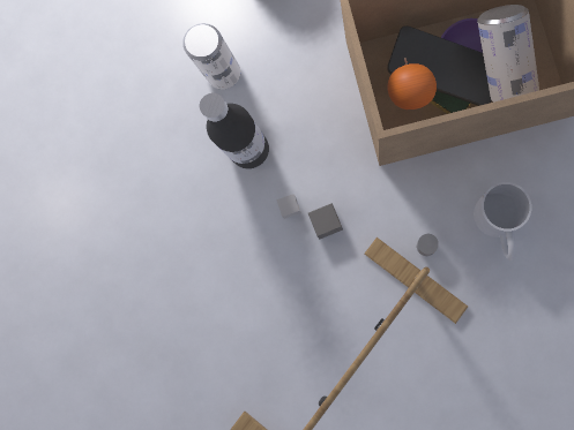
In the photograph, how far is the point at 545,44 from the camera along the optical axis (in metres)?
1.013

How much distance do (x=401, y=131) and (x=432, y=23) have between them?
27.2 centimetres

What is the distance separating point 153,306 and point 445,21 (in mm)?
602

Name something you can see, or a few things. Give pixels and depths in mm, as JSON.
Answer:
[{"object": "cylinder", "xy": [427, 244], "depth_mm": 964}, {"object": "can", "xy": [508, 52], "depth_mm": 882}, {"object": "cube", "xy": [325, 221], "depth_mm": 989}]

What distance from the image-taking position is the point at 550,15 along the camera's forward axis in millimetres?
973

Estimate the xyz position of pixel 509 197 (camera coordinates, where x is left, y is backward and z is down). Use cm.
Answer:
(-31.8, -98.7, -2.4)

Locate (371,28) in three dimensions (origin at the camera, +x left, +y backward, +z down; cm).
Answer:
(-12.2, -100.5, -27.1)

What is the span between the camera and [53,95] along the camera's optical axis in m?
1.108

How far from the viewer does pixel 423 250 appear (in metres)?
0.963

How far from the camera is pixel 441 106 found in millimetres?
1005

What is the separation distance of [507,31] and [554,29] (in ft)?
0.482

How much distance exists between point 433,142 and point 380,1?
0.665 feet

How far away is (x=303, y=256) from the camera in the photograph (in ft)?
3.360

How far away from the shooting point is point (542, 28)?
3.336ft

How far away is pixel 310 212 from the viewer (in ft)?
3.260
